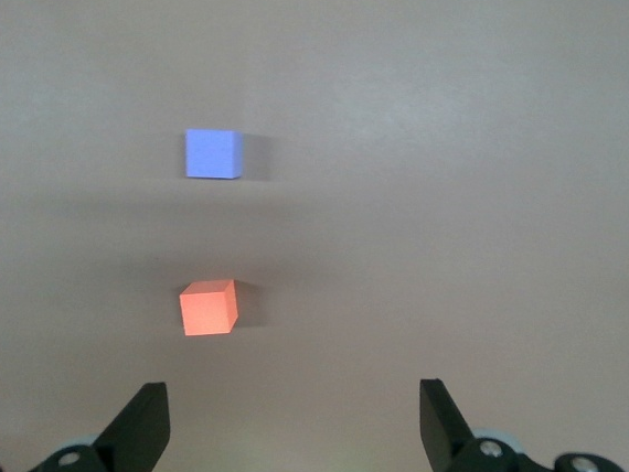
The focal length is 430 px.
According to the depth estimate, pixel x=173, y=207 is 0.620 meters from the camera.
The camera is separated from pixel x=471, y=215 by 0.609 meters.
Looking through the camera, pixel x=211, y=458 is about 0.711 meters away.
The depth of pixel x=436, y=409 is 0.126 meters.
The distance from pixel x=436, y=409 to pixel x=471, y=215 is 0.525 meters.
